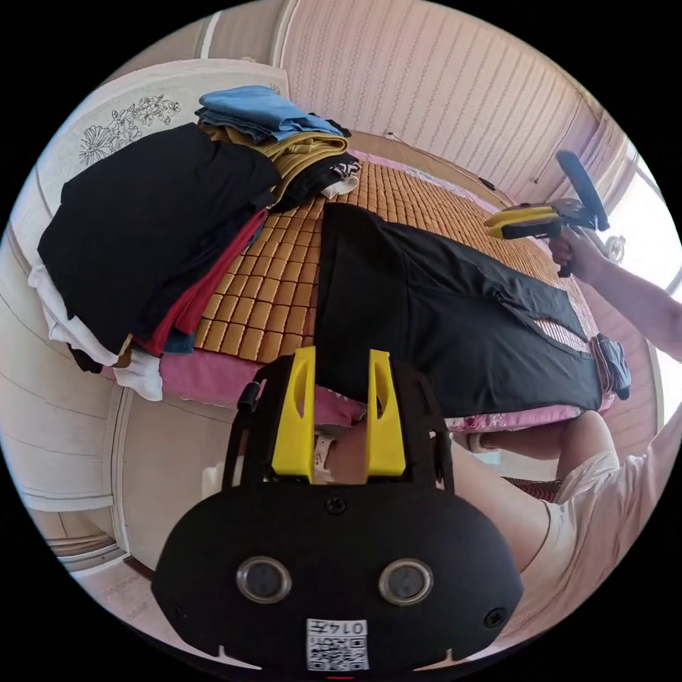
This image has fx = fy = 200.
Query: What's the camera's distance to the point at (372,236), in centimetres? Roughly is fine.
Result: 31 cm
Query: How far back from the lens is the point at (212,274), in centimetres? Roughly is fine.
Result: 20 cm
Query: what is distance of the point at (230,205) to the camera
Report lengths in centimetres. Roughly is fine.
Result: 16 cm
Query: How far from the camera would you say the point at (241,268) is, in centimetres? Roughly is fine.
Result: 26 cm
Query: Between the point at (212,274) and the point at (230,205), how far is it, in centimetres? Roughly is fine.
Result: 8 cm
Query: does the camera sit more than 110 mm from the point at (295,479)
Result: nope
